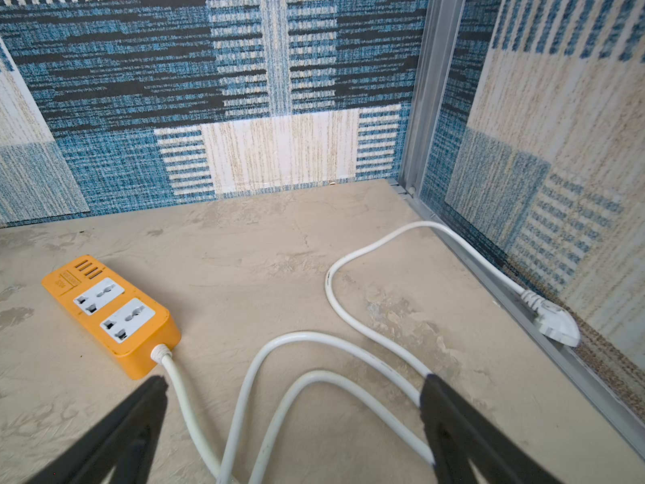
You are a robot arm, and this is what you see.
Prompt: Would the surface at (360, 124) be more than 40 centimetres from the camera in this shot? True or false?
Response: True

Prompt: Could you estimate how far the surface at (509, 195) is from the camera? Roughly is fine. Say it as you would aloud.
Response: Thirty-four centimetres

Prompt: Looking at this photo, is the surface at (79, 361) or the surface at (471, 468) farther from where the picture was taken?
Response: The surface at (79, 361)

